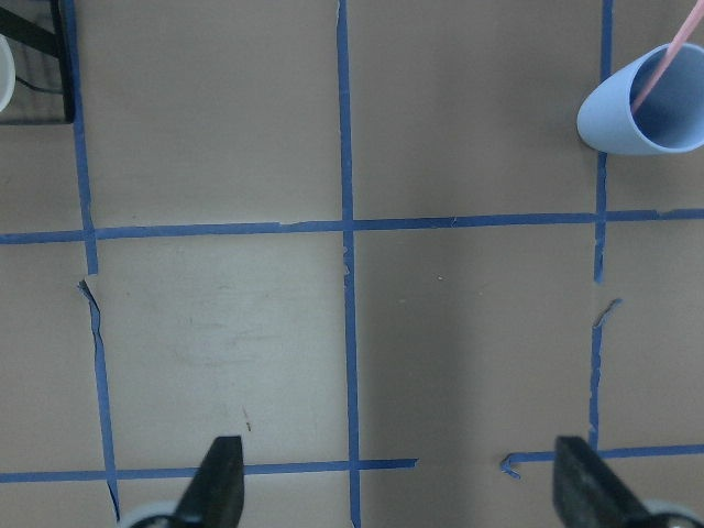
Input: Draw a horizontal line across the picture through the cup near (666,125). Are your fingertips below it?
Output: Yes.
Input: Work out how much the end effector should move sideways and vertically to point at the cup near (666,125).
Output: 250 mm right, then 145 mm up.
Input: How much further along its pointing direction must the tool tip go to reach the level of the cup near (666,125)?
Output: Roughly 293 mm.
